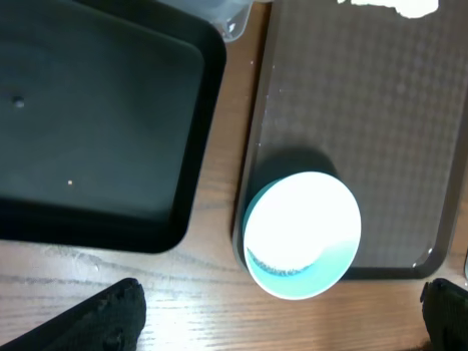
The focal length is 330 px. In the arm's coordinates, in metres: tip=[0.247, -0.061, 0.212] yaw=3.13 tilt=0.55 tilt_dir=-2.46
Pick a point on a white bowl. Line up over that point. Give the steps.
White bowl: pixel (302, 214)
Going straight down, the gripper lands at: (179, 192)
Offset right in the picture ~ 0.118 m
Offset up in the picture ~ -0.028 m
Picture right, in the arm's axes = (cos(yaw), sin(yaw)) = (cos(3.13), sin(3.13)) = (-1.000, 0.012)
Picture up, in the arm's axes = (-sin(yaw), cos(yaw)) = (-0.012, -1.000)
Move = offset right * picture right + offset up * picture up = 0.118 * (-1.000, 0.012) + (-0.028) * (-0.012, -1.000) = (-0.118, 0.029) m
New position = tip + move = (0.247, -0.061) + (-0.118, 0.029) = (0.129, -0.032) m
Length of the move = sqrt((-0.118)**2 + 0.029**2) = 0.122 m
Lined up before moving (within 0.02 m)? 0.122 >= 0.02, so no
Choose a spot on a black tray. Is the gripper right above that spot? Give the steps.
Black tray: pixel (92, 73)
Going straight down, the gripper lands at: (179, 192)
Offset right in the picture ~ -0.062 m
Offset up in the picture ~ 0.097 m
Picture right, in the arm's axes = (cos(yaw), sin(yaw)) = (cos(3.13), sin(3.13)) = (-1.000, 0.012)
Picture up, in the arm's axes = (-sin(yaw), cos(yaw)) = (-0.012, -1.000)
Move = offset right * picture right + offset up * picture up = -0.062 * (-1.000, 0.012) + 0.097 * (-0.012, -1.000) = (0.061, -0.098) m
New position = tip + move = (0.247, -0.061) + (0.061, -0.098) = (0.308, -0.159) m
Length of the move = sqrt(0.061**2 + (-0.098)**2) = 0.115 m
Lined up (within 0.02 m)? 0.115 >= 0.02, so no
